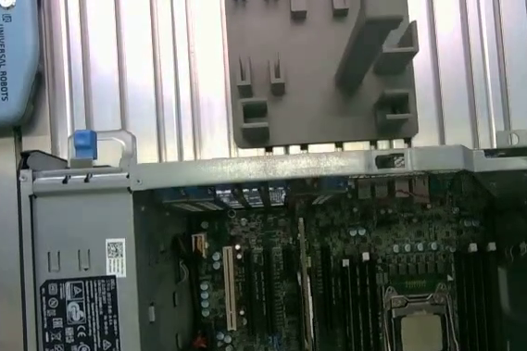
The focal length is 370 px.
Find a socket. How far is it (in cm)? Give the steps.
Position in the image: (421, 332)
Edges: (384, 335), (454, 329)
Size in pixels = √((454 − 384)² + (335 − 329)²) = 70 px
Actual size ≈ 7.5 cm
Depth = focal length × actual size / size in pixels = 370 × 7.5 / 70 = 39.6 cm
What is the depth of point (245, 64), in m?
0.384
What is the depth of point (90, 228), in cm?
24.0
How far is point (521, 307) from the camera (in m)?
0.364
